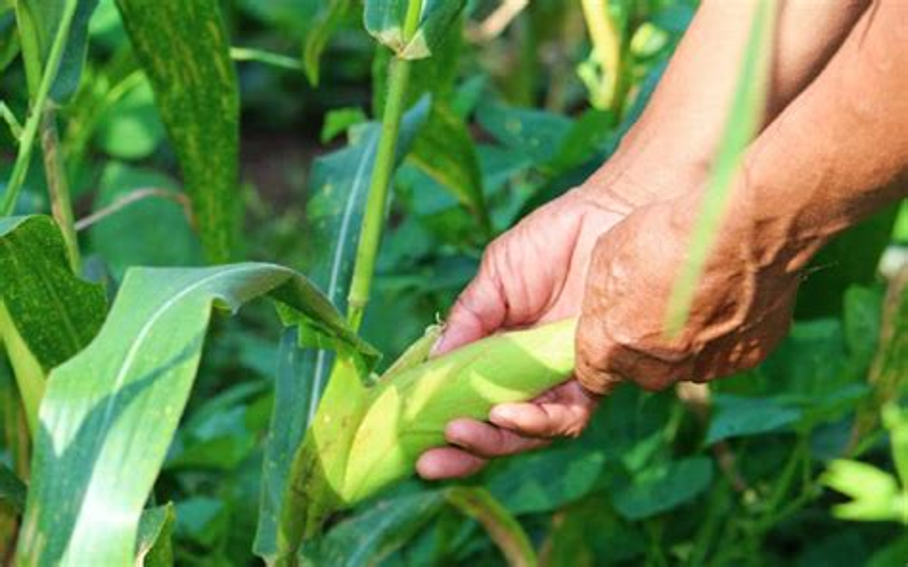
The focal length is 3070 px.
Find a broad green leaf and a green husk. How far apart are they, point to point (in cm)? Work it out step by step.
Broad green leaf: pixel (336, 280), depth ≈ 188.5 cm
Green husk: pixel (410, 416), depth ≈ 168.5 cm
Difference across the image ≈ 8.9 cm
Depth difference = 188.5 - 168.5 = 20.0 cm
Straight-line distance = sqrt(difference across the image^2 + depth difference^2) = sqrt(8.9^2 + 20.0^2) = 21.9 cm
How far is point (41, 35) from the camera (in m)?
1.737
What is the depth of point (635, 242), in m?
1.589
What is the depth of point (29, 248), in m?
1.676
